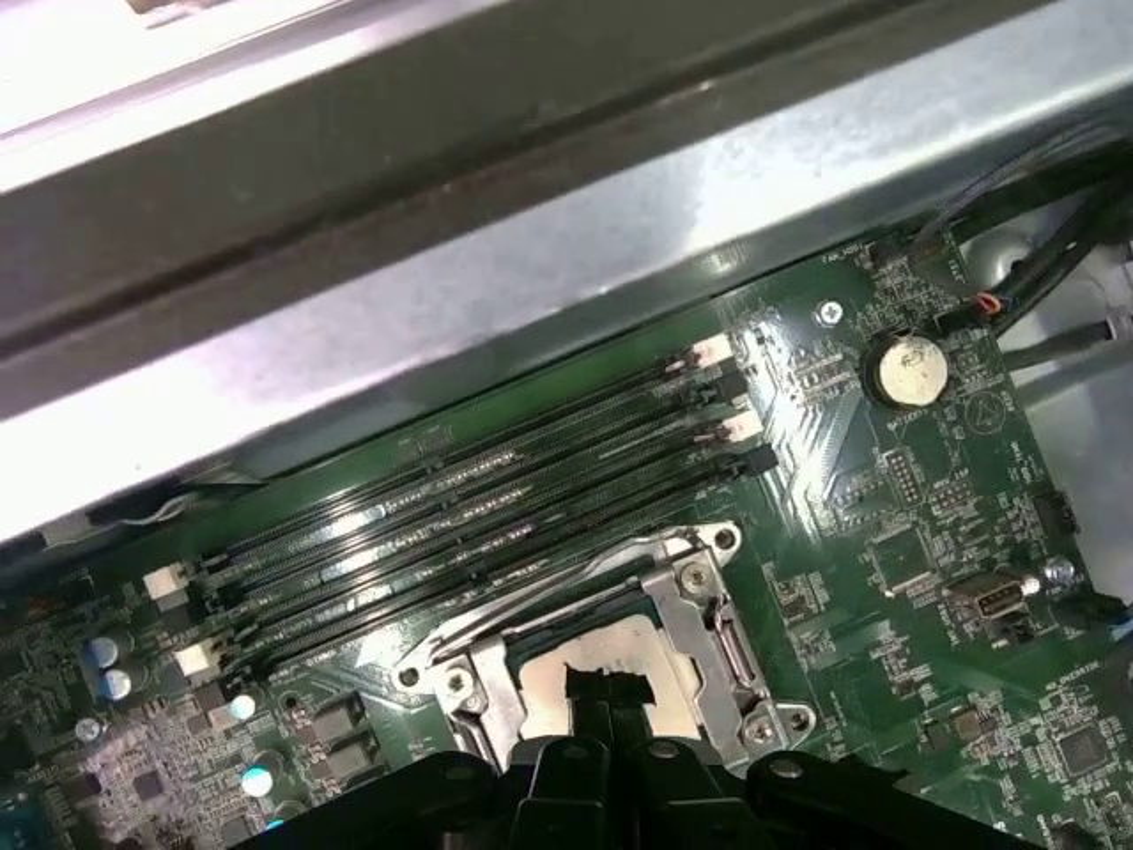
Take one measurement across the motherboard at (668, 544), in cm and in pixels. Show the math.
True size ≈ 27.2 cm
Endpoints: (118, 546), (1074, 544)
Size in pixels = sqrt((1074 - 118)^2 + (546 - 544)^2) = 956 px
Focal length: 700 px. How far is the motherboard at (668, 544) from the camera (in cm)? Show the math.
Depth = focal length * true size / size in pixels = 700 * 27.2 / 956 = 19.9 cm
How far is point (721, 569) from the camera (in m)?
0.20
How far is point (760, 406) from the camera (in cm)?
19.9
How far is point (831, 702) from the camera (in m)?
0.20
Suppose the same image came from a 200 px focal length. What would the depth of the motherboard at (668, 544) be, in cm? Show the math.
Depth = focal length * true size / size in pixels = 200 * 27.2 / 956 = 5.7 cm
